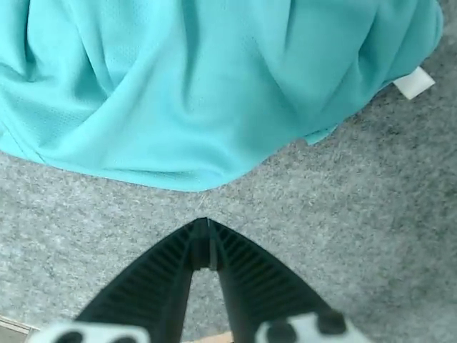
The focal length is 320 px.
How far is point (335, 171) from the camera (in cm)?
18.7
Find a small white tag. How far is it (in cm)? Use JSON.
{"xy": [414, 81], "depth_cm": 15.4}
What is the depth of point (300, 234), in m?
0.203
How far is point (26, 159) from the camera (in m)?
0.175
